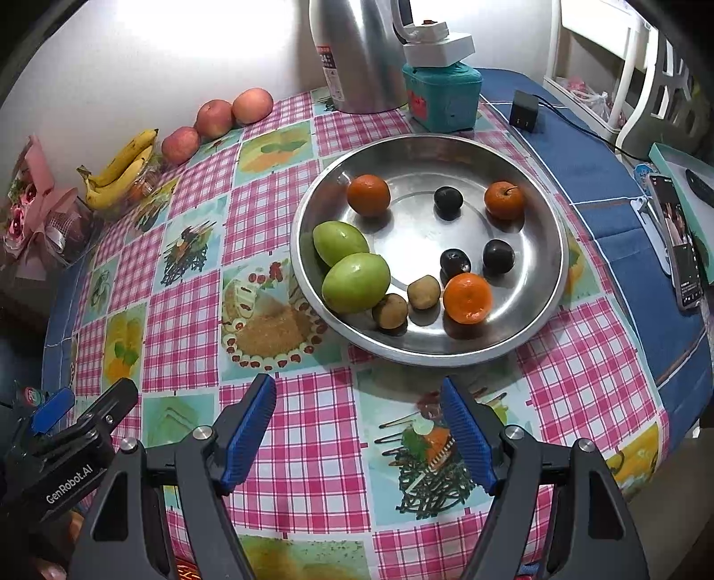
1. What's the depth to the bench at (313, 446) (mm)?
178 millimeters
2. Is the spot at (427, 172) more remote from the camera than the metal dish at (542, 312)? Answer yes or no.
Yes
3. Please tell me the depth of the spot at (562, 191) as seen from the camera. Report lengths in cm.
22.5 centimeters
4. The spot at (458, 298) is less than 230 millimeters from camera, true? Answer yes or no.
Yes
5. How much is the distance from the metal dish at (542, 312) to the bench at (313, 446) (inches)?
7.5 inches
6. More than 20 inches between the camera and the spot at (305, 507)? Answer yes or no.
No
